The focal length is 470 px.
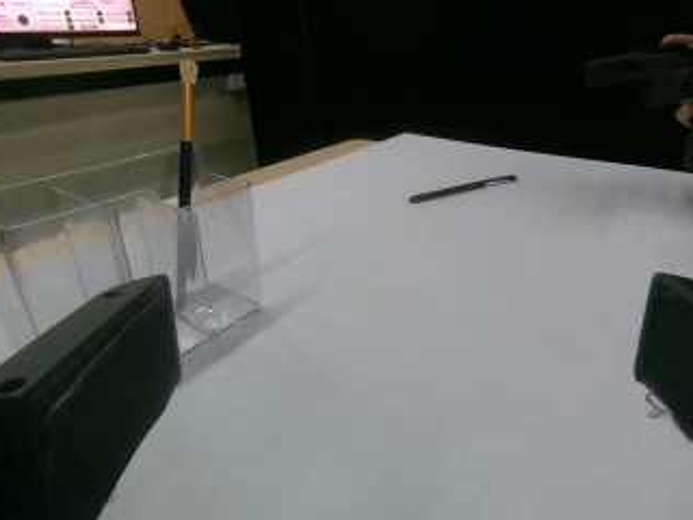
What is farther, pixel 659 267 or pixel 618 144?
pixel 618 144

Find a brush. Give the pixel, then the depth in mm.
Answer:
[187, 139], 295 mm

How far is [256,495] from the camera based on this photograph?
0.637 feet

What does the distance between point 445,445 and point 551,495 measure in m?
0.047

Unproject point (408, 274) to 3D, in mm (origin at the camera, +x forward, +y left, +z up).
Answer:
(357, -47, -11)

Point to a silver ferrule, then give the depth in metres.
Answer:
[462,189], 0.514 metres

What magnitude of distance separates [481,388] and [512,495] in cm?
6.2

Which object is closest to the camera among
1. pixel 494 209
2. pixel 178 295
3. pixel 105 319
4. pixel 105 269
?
pixel 105 319

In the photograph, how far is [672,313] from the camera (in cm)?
7.8

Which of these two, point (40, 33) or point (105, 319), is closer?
point (105, 319)

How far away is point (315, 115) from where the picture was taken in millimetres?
1660

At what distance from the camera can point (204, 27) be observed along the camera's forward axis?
85.67 inches

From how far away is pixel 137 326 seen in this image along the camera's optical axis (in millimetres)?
75

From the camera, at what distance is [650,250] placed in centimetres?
38.1

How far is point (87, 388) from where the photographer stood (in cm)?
6.2

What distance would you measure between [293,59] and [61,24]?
797mm

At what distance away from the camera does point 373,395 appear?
244 millimetres

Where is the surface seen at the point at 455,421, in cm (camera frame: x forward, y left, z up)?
(22.7, -5.3, -7.8)

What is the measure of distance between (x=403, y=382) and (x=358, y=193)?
30.0 centimetres

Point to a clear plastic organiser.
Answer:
[105, 261]
